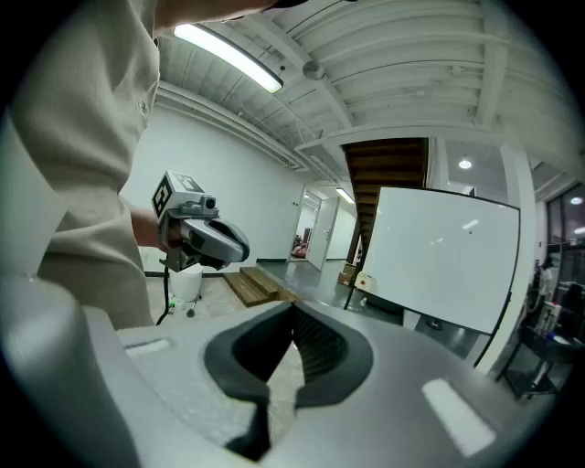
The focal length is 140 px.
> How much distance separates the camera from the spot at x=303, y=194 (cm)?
345.3 cm
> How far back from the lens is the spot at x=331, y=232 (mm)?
3482 mm
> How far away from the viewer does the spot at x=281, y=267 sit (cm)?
299.1 cm
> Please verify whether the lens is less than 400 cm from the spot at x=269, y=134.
Yes
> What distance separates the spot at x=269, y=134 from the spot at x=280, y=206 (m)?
1.483 m
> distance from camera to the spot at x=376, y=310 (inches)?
66.8 in
